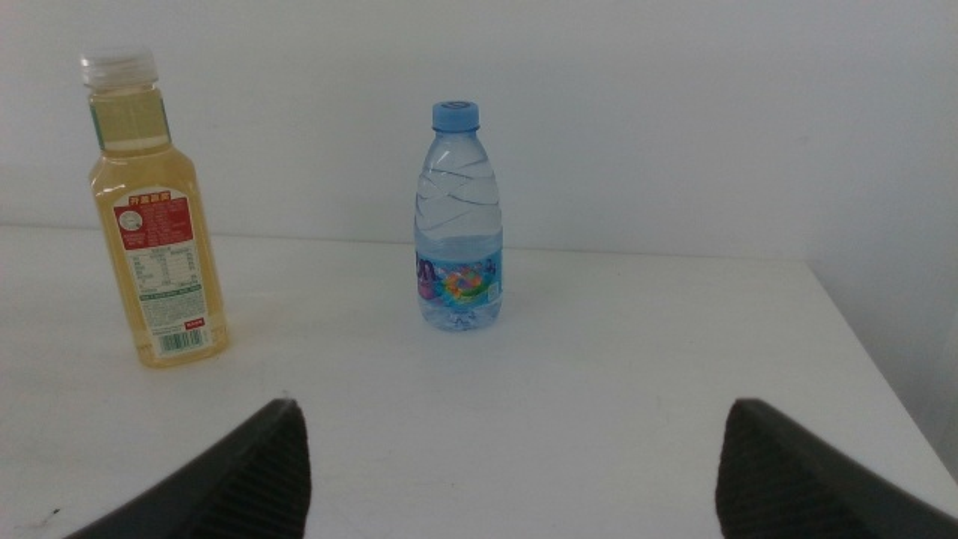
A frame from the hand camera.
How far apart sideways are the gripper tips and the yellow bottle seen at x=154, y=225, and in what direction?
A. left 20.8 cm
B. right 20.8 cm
A.
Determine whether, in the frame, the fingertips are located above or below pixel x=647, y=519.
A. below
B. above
B.
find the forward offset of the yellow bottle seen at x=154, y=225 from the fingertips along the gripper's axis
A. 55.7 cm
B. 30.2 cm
B.
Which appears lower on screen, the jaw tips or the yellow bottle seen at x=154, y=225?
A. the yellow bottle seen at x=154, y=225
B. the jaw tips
B.
